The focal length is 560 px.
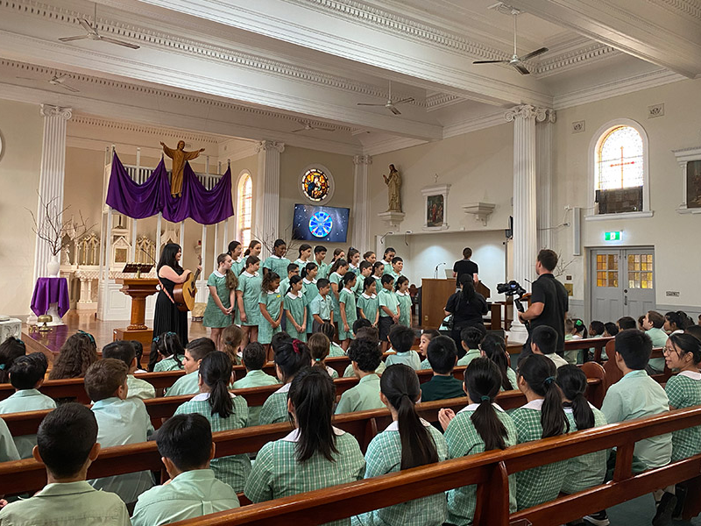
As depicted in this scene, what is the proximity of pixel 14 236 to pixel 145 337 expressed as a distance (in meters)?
5.43

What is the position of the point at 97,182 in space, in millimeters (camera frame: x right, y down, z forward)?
(-6748, -2139, 14911)

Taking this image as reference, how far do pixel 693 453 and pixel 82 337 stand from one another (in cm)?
372

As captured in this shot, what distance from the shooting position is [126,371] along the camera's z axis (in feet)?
8.64

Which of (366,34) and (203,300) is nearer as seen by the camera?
(366,34)

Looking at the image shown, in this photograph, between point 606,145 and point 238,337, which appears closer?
point 238,337

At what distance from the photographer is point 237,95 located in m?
9.89

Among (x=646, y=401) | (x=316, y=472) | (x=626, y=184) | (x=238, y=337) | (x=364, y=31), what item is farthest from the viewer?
(x=626, y=184)

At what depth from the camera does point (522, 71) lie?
7820mm

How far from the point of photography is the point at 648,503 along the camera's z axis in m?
3.23

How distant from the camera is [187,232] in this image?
16.1 m

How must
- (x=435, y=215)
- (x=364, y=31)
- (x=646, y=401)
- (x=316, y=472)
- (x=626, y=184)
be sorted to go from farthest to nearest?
(x=435, y=215), (x=626, y=184), (x=364, y=31), (x=646, y=401), (x=316, y=472)

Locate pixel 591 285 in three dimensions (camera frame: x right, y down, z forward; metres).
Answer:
(4.60, 0.43, 10.70)

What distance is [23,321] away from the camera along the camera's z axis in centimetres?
1038

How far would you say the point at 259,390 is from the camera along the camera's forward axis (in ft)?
10.9

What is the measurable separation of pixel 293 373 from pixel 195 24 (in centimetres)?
710

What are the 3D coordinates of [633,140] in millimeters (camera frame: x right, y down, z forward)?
(5078, -2197, 10103)

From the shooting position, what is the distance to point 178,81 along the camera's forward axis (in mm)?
9263

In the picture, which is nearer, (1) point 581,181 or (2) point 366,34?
(2) point 366,34

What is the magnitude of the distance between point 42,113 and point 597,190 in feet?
35.0

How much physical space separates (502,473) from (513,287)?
4.00 metres

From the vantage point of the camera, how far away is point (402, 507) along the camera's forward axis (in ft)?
6.64

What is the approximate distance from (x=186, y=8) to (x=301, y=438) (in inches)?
254
